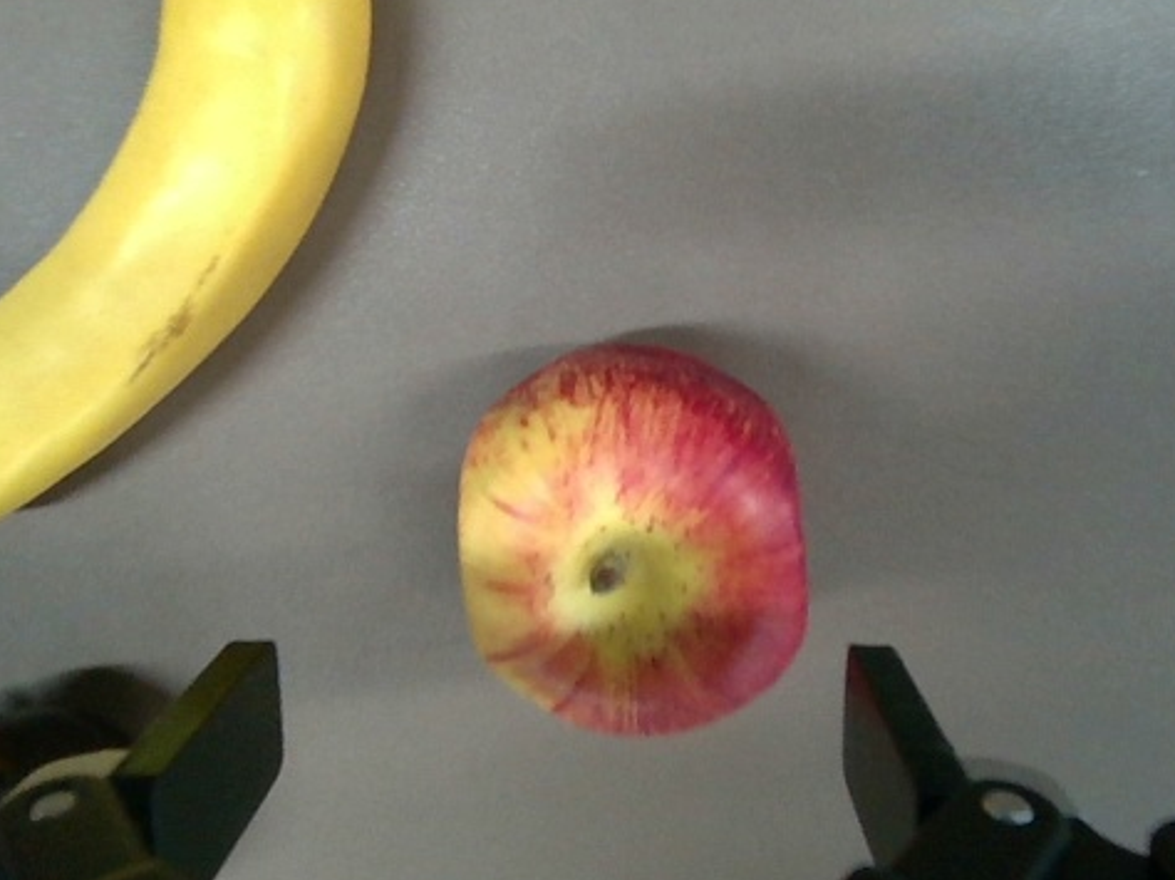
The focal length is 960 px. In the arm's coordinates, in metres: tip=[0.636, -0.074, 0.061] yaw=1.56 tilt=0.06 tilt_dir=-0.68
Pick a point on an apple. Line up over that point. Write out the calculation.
Apple: at (633, 536)
Going straight down, the gripper lands at: (565, 681)
Offset right in the picture ≈ 0.013 m
Offset up in the picture ≈ 0.027 m
Picture right, in the arm's axes = (cos(yaw), sin(yaw)) = (cos(1.56), sin(1.56)) = (0.011, 1.000)
Picture up, in the arm's axes = (-sin(yaw), cos(yaw)) = (-1.000, 0.011)
Move = offset right * picture right + offset up * picture up = 0.013 * (0.011, 1.000) + 0.027 * (-1.000, 0.011) = (-0.027, 0.013) m
New position = tip + move = (0.636, -0.074) + (-0.027, 0.013) = (0.609, -0.061) m
Length of the move = sqrt((-0.027)^2 + 0.013^2) = 0.030 m
Lined up before moving (within 0.02 m)? 0.030 >= 0.02, so no
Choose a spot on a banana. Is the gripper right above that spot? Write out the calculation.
Banana: at (145, 202)
Going straight down, the gripper lands at: (565, 681)
Offset right in the picture ≈ -0.080 m
Offset up in the picture ≈ 0.086 m
Picture right, in the arm's axes = (cos(yaw), sin(yaw)) = (cos(1.56), sin(1.56)) = (0.011, 1.000)
Picture up, in the arm's axes = (-sin(yaw), cos(yaw)) = (-1.000, 0.011)
Move = offset right * picture right + offset up * picture up = -0.080 * (0.011, 1.000) + 0.086 * (-1.000, 0.011) = (-0.087, -0.079) m
New position = tip + move = (0.636, -0.074) + (-0.087, -0.079) = (0.549, -0.153) m
Length of the move = sqrt((-0.087)^2 + (-0.079)^2) = 0.118 m
Lined up (within 0.02 m)? 0.118 >= 0.02, so no
